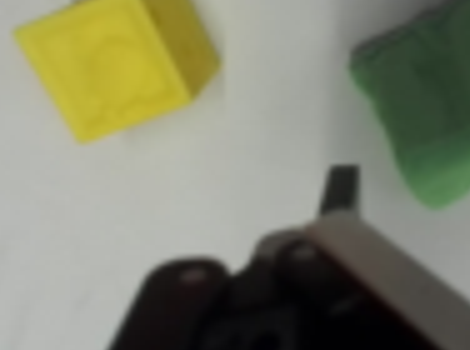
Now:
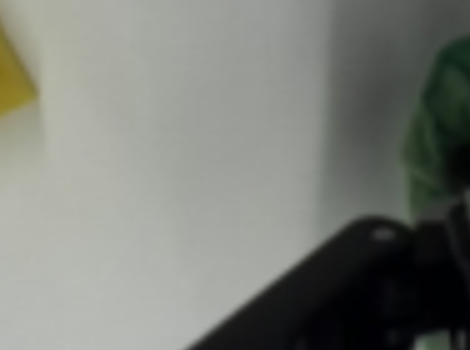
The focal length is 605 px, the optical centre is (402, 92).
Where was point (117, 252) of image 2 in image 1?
[268, 171]
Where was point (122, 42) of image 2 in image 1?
[279, 29]
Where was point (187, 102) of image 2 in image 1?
[320, 68]
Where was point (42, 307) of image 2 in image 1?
[217, 208]
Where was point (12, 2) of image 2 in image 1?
[208, 3]
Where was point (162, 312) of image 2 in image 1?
[297, 212]
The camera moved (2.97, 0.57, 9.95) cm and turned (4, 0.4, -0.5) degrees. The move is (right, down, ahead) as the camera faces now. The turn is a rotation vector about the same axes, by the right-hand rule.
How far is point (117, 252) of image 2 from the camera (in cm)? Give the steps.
Same point in image 1: (268, 171)
Lens distortion: small
Corrected for the turn = (268, 171) rotated by (-4, -0.4, 0.5) degrees = (261, 213)
Parallax in x = 261 - 117 = 144 px
Pixels from centre = 261 - 402 = -141 px
Depth = (focal length · move right - pixels from centre · move ahead) / parallax = (605 · 2.97 - (-141) · 9.95) / 144 = (1796.85 - (-1402.95)) / 144 = 3199.8 / 144 = 22.2 cm
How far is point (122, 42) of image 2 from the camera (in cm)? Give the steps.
Same point in image 1: (279, 29)
Lens distortion: small
Corrected for the turn = (279, 29) rotated by (-4, -0.4, 0.5) degrees = (276, 70)
Parallax in x = 276 - 122 = 154 px
Pixels from centre = 276 - 402 = -126 px
Depth = (focal length · move right - pixels from centre · move ahead) / parallax = (605 · 2.97 - (-126) · 9.95) / 154 = (1796.85 - (-1253.7)) / 154 = 3050.55 / 154 = 19.8 cm
